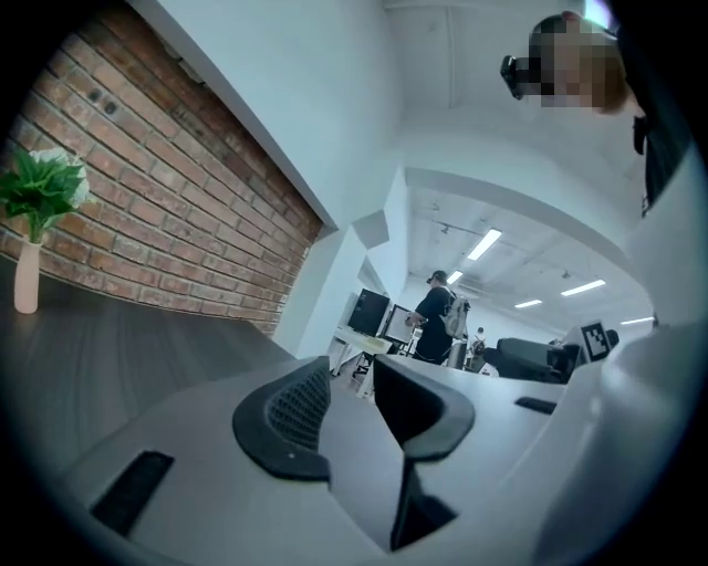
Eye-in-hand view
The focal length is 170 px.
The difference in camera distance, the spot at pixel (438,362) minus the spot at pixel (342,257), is 362 millimetres.
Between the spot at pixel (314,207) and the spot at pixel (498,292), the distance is 5026 millimetres.
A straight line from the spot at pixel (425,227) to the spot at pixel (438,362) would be 2658 millimetres long.
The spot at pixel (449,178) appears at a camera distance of 1020 millimetres.
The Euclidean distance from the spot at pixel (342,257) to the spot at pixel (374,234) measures 325 millimetres.
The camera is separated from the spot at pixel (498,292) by 3621 millimetres.
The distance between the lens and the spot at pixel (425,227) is 3166 millimetres.
